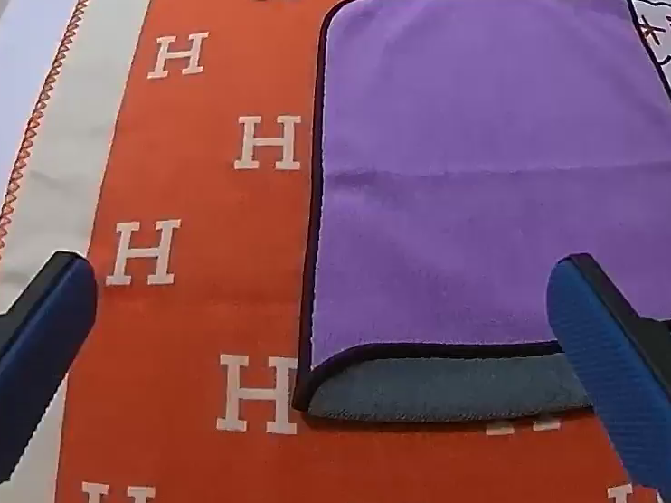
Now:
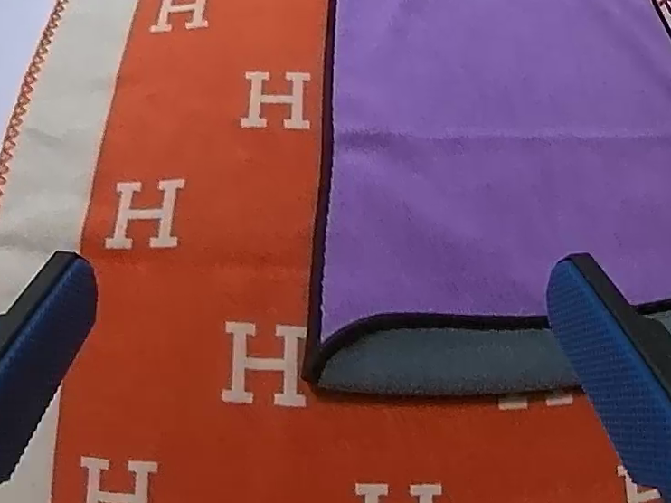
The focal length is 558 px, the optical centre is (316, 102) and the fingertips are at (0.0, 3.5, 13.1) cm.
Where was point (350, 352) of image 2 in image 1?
[338, 381]
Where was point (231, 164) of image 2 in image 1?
[225, 204]
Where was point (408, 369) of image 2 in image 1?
[395, 397]
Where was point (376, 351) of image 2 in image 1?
[364, 380]
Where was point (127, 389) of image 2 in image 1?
[127, 418]
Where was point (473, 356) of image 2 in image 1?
[459, 384]
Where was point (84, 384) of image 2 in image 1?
[85, 414]
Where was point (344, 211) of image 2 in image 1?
[333, 247]
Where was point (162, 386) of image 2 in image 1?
[159, 415]
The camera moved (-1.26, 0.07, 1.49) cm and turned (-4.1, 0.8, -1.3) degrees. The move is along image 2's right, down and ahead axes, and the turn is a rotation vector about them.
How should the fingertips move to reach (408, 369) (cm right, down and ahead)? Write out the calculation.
Match in image 1: (395, 397)
Lens distortion: large, but it mostly cancels out here
With the camera's turn undone = (395, 397) rotated by (4.1, -0.8, 1.3) degrees = (378, 349)
Shift in x = 378 - 408 = -30 px
Pixels from centre = 378 - 316 = 62 px
Depth = (focal length × move right - pixels from centre × move ahead) / shift = (558 × (-1.26) - 62 × 1.49) / (-30) = (-703.08 - 92.38) / (-30) = -795.46 / (-30) = 26.5 cm
Right of the camera ≈ 4.8 cm
Down from the camera ≈ 14.0 cm
Offset = (right, down, depth) - fingertips = (4.8, 14.0, 26.5) - (0.0, 3.5, 13.1) = (4.8, 10.5, 13.4) cm
Between the fingers? no
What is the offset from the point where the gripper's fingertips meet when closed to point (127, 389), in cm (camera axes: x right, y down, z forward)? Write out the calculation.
Match in image 1: (127, 418)
Lens distortion: too large to triangulate
Depth by eye ≈ 26.6 cm
Right of the camera ≈ -10.4 cm
Down from the camera ≈ 15.8 cm
Offset = (right, down, depth) - fingertips = (-10.4, 15.8, 26.6) - (0.0, 3.5, 13.1) = (-10.4, 12.3, 13.5) cm
Between the fingers? no
